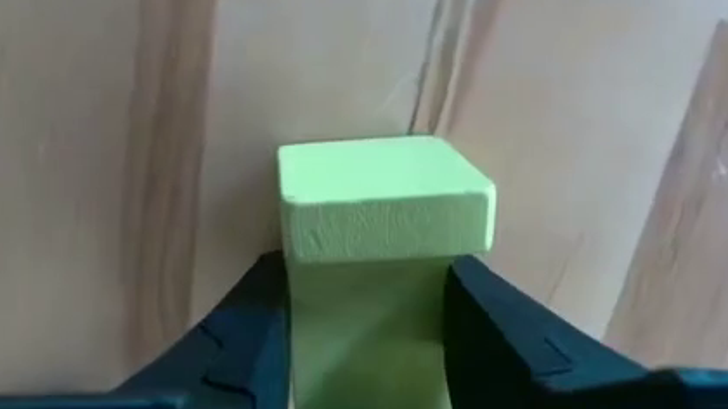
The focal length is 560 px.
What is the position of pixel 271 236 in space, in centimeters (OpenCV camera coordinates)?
(-1.7, 0.6, 10.0)

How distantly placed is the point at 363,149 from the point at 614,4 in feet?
0.152

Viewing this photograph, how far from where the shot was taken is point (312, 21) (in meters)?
0.087

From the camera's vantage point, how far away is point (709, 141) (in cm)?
10.5

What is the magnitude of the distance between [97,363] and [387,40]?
0.082 meters

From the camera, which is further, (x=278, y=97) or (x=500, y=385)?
(x=278, y=97)

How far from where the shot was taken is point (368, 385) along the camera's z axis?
9.4cm

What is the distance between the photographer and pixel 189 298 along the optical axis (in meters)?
0.103

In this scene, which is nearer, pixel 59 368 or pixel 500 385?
pixel 500 385

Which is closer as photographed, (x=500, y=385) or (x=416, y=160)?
(x=500, y=385)

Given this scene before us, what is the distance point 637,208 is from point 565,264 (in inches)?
0.63

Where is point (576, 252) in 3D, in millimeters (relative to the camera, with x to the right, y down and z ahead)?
(39, 9, 110)

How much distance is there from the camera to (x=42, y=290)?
0.324 ft

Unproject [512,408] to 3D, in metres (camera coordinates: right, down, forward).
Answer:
(0.016, 0.023, 0.066)

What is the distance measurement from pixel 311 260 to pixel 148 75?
0.040 meters

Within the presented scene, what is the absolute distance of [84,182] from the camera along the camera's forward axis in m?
0.092

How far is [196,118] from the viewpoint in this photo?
0.090 meters

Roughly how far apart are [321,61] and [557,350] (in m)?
0.054

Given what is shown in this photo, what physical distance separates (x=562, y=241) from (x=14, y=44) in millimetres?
101

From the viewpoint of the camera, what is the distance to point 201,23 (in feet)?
0.278

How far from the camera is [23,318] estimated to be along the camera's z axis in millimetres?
101
